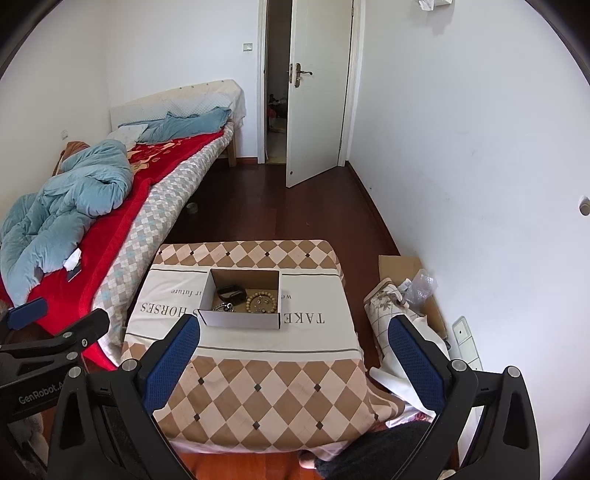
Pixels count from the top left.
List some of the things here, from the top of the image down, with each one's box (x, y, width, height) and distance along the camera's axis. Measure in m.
bed: [29, 80, 216, 289]; 0.882 m
brown checkered tablecloth: [122, 240, 281, 220]; 0.367 m
brown cardboard box: [379, 256, 69, 83]; 0.956 m
white cardboard box: [198, 268, 83, 61]; 0.566 m
clear plastic bag: [403, 269, 35, 42]; 0.874 m
black bracelet: [217, 285, 30, 20]; 0.529 m
beaded bracelet: [246, 291, 31, 22]; 0.558 m
silver chain bracelet: [212, 302, 22, 10]; 0.536 m
white power strip: [452, 316, 30, 55]; 0.587 m

